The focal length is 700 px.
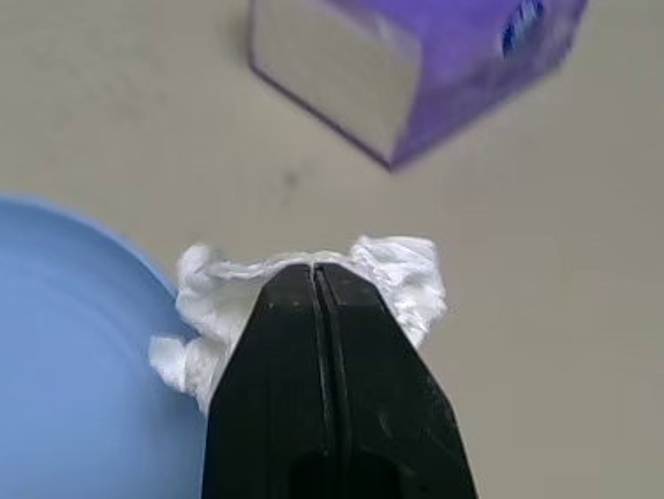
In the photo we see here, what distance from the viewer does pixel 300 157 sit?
0.942ft

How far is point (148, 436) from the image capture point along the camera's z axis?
0.182 meters

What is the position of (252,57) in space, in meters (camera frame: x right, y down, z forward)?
(-0.037, -0.089, 0.320)

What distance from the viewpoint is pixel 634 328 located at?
9.50 inches

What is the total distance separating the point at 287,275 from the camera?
12.0cm

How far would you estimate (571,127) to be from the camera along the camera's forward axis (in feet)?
1.015

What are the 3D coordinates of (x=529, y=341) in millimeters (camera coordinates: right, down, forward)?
(64, 30, 235)

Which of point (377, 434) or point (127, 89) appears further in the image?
point (127, 89)

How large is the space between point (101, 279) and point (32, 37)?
7.45 inches

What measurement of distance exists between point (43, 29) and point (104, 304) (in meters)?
0.202

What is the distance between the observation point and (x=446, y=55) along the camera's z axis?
0.253 metres

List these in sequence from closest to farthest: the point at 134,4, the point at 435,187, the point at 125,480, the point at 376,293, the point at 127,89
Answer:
the point at 376,293 < the point at 125,480 < the point at 435,187 < the point at 127,89 < the point at 134,4

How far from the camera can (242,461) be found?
0.082 metres

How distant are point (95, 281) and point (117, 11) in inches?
7.96

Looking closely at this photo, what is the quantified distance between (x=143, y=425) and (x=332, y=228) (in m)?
0.109

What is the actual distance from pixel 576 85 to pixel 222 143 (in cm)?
16.5

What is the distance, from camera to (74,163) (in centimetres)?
27.6

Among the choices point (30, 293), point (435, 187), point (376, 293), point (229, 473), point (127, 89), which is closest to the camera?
point (229, 473)

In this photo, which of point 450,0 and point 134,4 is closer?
point 450,0

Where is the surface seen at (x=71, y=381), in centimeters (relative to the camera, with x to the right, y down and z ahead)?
(-7.5, 3.8, 19.4)

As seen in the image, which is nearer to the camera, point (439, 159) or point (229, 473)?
point (229, 473)

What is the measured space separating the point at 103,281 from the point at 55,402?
3.8 centimetres

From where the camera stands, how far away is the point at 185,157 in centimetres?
28.3
